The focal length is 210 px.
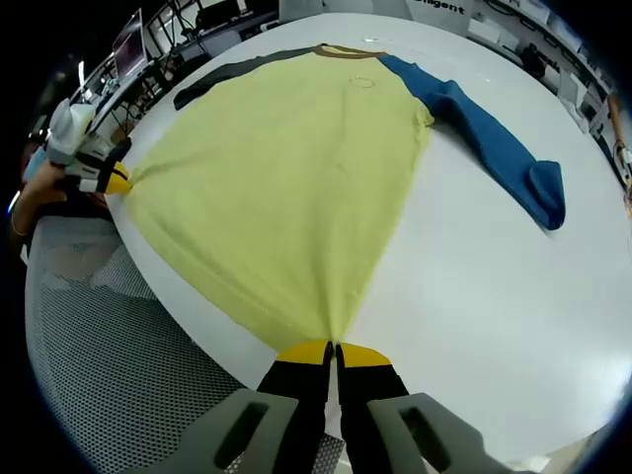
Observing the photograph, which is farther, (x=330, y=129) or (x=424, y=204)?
(x=330, y=129)

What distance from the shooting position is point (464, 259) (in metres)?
0.127

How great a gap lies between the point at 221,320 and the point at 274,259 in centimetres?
6.1

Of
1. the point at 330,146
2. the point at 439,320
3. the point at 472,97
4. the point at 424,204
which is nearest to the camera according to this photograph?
the point at 439,320

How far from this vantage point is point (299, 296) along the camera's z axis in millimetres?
130

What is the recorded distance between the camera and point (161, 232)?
0.162 m

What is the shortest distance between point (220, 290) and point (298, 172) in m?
0.111

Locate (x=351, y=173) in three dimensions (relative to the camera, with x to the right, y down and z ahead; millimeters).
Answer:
(19, -58, 154)

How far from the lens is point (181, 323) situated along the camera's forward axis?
0.435 feet

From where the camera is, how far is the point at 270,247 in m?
0.142

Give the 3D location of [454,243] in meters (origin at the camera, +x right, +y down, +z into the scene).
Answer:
(0.093, -0.003, 0.132)

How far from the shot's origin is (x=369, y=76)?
203mm

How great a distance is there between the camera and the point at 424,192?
0.146 meters

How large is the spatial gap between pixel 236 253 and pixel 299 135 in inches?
4.75

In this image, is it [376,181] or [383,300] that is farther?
[376,181]

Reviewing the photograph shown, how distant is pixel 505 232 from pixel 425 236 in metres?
0.082

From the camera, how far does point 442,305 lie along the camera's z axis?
0.392 feet
